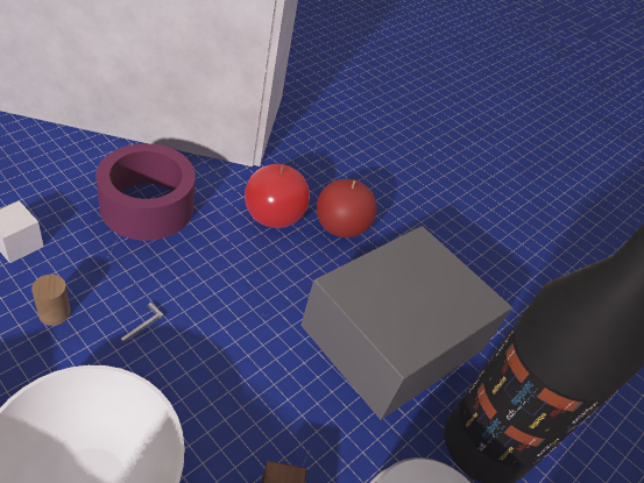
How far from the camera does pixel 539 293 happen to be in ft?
1.399

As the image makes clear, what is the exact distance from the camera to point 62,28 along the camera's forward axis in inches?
25.17

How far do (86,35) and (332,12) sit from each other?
0.529 meters

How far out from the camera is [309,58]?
942 millimetres

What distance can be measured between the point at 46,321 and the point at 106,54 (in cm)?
30.6

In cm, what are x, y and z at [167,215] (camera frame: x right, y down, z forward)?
(-16.1, -2.7, 62.0)

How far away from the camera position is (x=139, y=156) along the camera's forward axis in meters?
0.660

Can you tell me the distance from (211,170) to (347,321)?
0.972ft

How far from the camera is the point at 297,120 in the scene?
32.59 inches

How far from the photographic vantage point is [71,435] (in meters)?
0.473

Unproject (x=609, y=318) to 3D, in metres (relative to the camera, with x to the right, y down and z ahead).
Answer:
(0.171, 0.046, 0.382)

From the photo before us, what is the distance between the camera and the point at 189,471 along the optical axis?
18.95 inches

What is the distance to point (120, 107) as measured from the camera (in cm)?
70.6

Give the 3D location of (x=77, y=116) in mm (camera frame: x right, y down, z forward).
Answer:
(-301, -154, 723)

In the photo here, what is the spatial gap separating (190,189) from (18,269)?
189 millimetres

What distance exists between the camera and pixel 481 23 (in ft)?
3.687
